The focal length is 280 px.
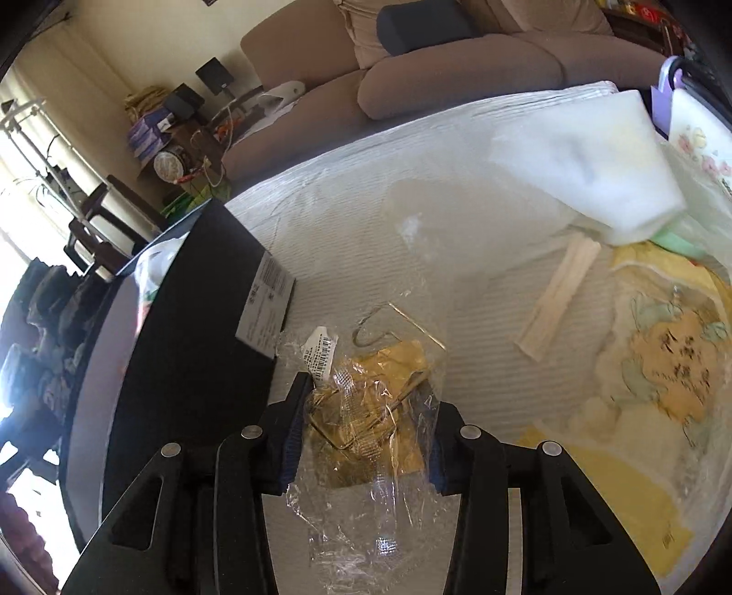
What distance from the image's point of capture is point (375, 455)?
11.2cm

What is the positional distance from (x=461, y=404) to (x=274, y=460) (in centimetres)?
11.3

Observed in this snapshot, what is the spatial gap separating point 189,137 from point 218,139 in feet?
2.153

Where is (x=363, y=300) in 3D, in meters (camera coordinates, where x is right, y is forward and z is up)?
(0.003, 0.219, 0.002)

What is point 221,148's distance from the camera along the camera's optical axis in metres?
0.921

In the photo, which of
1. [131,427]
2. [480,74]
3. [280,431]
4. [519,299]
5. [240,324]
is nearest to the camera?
[280,431]

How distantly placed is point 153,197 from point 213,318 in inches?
72.72

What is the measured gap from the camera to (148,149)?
3.914ft

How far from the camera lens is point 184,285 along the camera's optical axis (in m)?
0.156

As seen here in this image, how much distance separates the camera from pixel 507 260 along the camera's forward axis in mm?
178

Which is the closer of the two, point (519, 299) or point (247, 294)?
point (519, 299)

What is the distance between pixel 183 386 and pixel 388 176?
0.281 metres

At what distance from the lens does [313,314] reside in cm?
23.6

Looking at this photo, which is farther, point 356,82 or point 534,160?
point 356,82

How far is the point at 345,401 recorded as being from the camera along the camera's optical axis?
119mm

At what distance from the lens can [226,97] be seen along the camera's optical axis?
3.996ft

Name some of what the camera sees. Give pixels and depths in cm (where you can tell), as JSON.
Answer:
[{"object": "pale stick", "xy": [558, 298], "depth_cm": 14.6}, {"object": "yellow printed cloth", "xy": [663, 357]}]

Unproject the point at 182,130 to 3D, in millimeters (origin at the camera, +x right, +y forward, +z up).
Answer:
(-1067, 1209, 1040)
